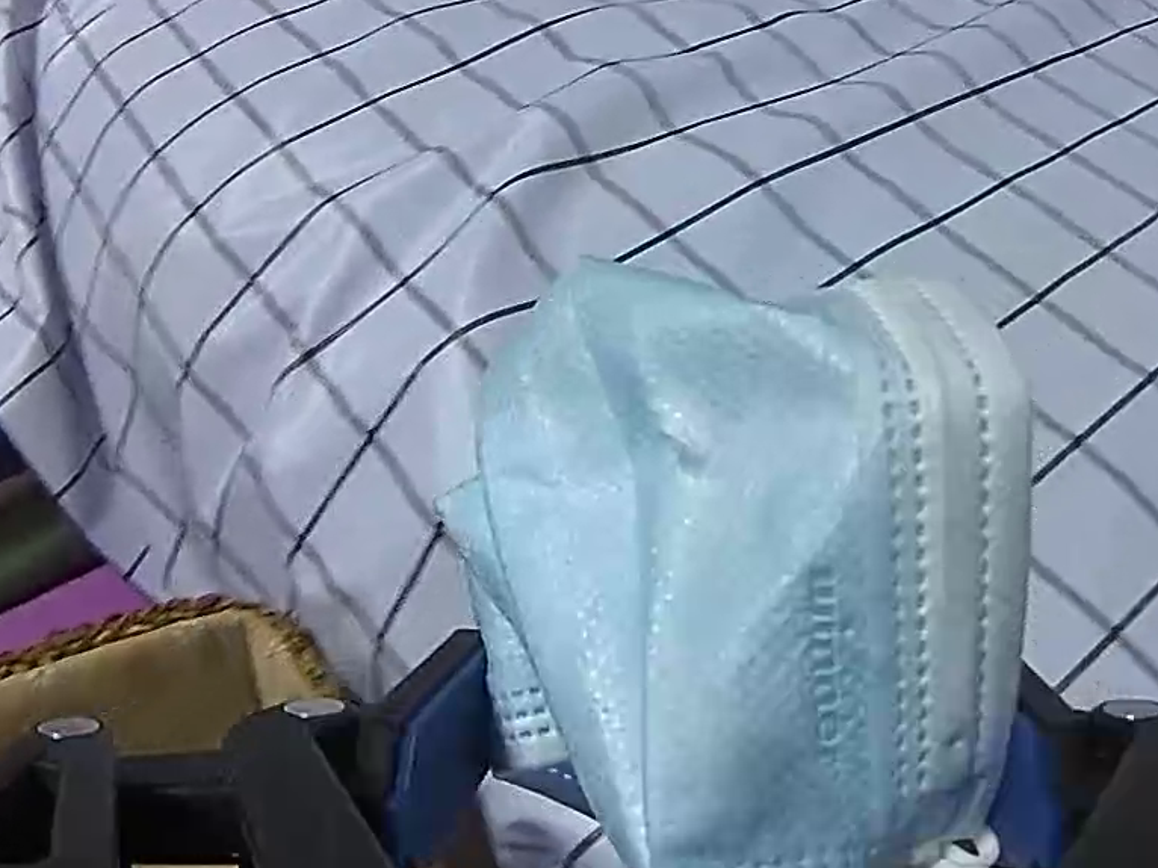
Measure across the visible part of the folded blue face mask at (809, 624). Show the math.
Real span ~ 6.2 cm
Edge pixels: (471, 603), (1022, 638)
Span in the image = sqrt((1022 - 471)**2 + (638 - 603)**2) = 552 px
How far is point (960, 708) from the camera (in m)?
0.114
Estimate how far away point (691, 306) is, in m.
0.118
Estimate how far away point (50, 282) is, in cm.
36.8
